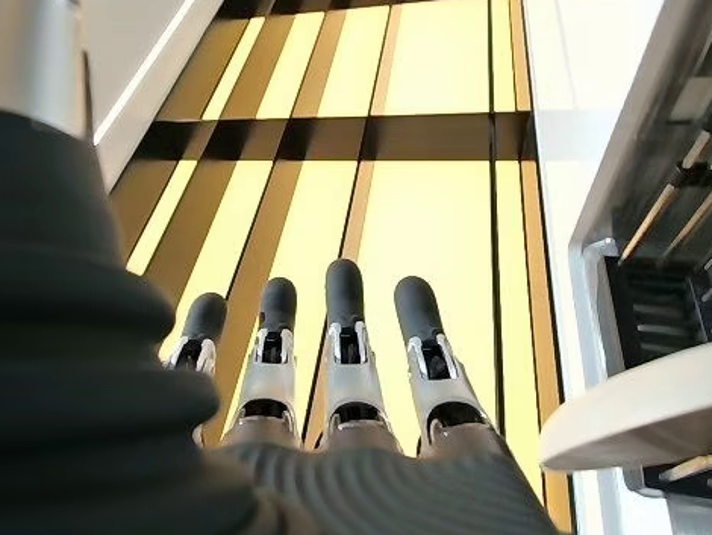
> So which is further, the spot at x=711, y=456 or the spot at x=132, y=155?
spot at x=132, y=155
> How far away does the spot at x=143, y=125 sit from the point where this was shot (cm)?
94.6
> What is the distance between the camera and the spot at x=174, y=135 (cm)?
99.6
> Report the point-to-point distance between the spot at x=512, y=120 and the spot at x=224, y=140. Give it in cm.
56.6
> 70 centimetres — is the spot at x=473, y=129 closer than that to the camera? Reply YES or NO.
NO
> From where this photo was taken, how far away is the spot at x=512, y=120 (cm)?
86.7
